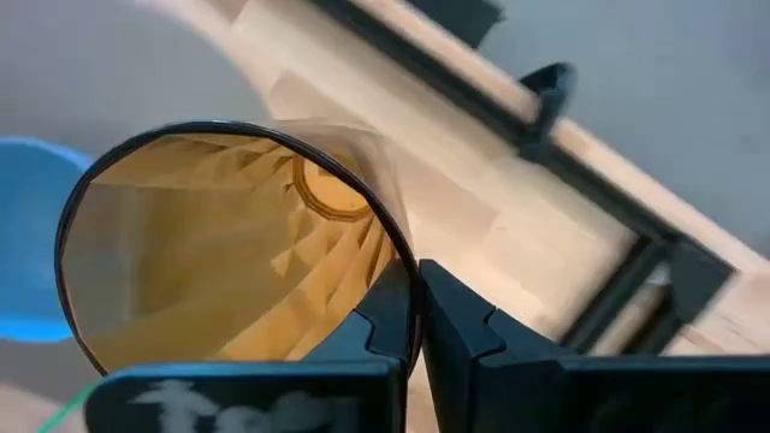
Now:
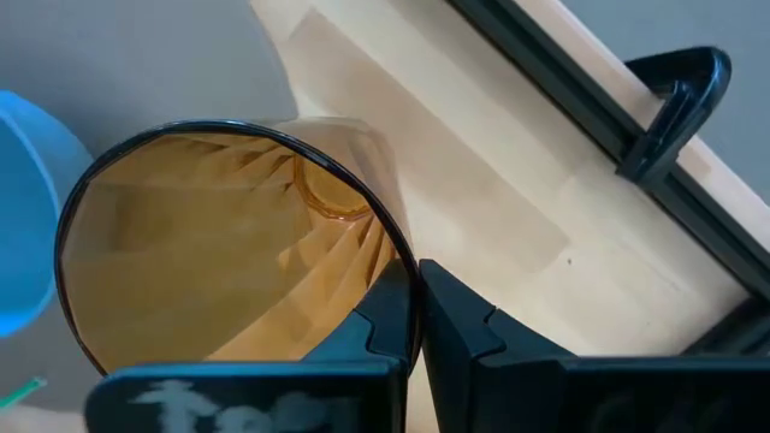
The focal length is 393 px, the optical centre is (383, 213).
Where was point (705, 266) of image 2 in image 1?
[601, 217]
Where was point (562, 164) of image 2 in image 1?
[481, 155]
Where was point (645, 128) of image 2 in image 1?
[532, 121]
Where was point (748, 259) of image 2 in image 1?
[629, 207]
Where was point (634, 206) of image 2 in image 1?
[540, 179]
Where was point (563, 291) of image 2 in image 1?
[500, 251]
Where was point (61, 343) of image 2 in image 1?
hidden
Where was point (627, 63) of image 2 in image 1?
[519, 79]
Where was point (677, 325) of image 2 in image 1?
[591, 266]
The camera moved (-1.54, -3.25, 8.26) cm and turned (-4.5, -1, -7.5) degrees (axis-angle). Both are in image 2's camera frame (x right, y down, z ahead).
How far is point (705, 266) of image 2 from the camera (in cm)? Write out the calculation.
Same point in image 1: (601, 217)
Lens distortion: small
Without the rotation = (601, 217) rotated by (4.5, 1, 7.5) degrees = (610, 215)
Disparity in x = 610 − 705 = -95 px
Pixels from centre = 610 − 383 = 227 px
Depth = (focal length × move right − pixels from centre × move ahead) ÷ disparity = (393 × (-1.54) − 227 × 8.26) ÷ (-95) = (-605.22 − 1875.02) ÷ (-95) = -2480.24 ÷ (-95) = 26.1 cm
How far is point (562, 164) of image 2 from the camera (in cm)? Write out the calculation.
Same point in image 1: (481, 155)
Lens distortion: small
Without the rotation = (481, 155) rotated by (4.5, 1, 7.5) degrees = (499, 137)
Disparity in x = 499 − 562 = -63 px
Pixels from centre = 499 − 383 = 116 px
Depth = (focal length × move right − pixels from centre × move ahead) ÷ disparity = (393 × (-1.54) − 116 × 8.26) ÷ (-63) = (-605.22 − 958.16) ÷ (-63) = -1563.38 ÷ (-63) = 24.8 cm
